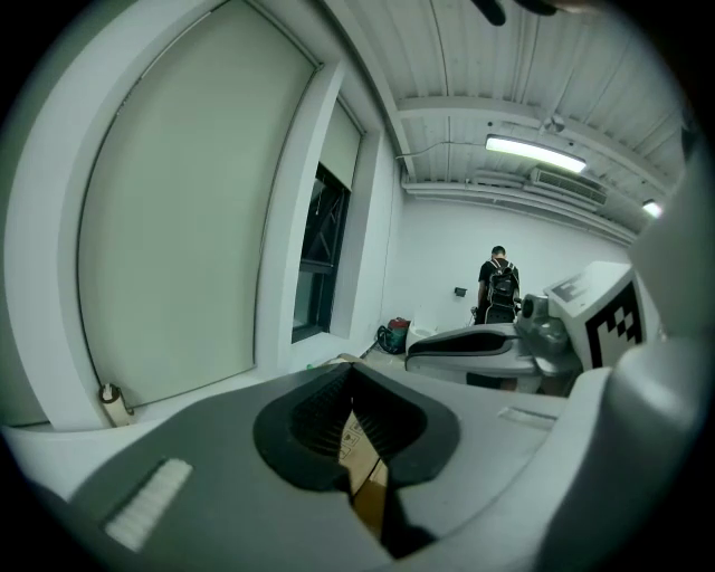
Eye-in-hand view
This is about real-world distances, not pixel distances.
The spot at (469, 310) lies at a distance from the spot at (378, 140) of about 2.60 m.
The distance between the camera and the spot at (416, 273) comes out to 2.60 m.
Out of the spot at (378, 140) and the spot at (469, 310), the one further from the camera is the spot at (469, 310).
The spot at (354, 194) and the spot at (337, 311) sit about 1.12 m from each other.
Measured from the camera, the farther of the spot at (337, 311) and the spot at (268, 354) is the spot at (337, 311).
The camera sees the spot at (354, 194) at a depth of 1.50 m.
The camera sees the spot at (450, 264) at a depth of 2.42 m.
